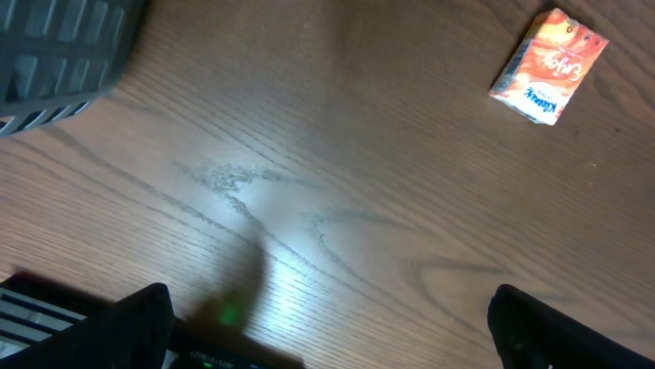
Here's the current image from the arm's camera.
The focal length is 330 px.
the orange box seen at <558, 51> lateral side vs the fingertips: right
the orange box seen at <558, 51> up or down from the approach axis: up
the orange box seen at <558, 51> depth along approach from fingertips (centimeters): 20.1
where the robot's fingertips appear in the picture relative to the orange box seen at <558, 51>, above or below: below
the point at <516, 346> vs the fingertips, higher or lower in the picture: lower
